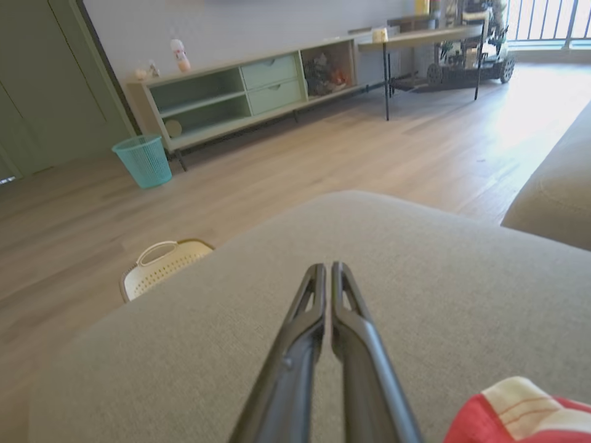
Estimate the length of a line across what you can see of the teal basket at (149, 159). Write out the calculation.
Actual span: about 21.9 cm
Edges: (126, 167), (165, 155)
Span in the image = sqrt((165 - 126)^2 + (167 - 155)^2) = 41 px
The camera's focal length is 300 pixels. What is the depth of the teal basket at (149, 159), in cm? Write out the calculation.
Depth = focal length * actual span / span in the image = 300 * 21.9 / 41 = 160.2 cm
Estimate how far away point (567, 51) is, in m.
2.782
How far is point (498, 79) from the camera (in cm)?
250.3
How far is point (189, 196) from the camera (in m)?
1.553
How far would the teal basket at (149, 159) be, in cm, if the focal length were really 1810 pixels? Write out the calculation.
Depth = focal length * actual span / span in the image = 1810 * 21.9 / 41 = 966.8 cm
